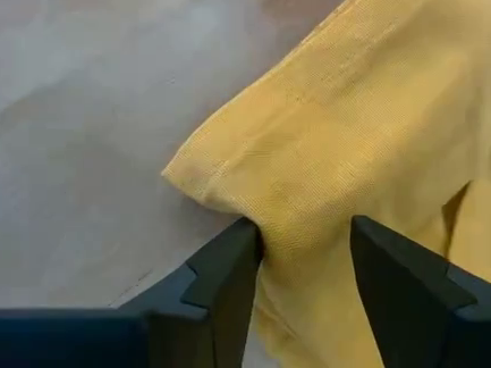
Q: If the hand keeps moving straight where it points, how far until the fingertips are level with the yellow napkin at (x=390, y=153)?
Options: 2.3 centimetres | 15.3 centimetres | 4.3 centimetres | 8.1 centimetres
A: 2.3 centimetres
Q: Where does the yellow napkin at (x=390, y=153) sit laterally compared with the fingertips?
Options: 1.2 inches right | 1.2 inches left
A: 1.2 inches right
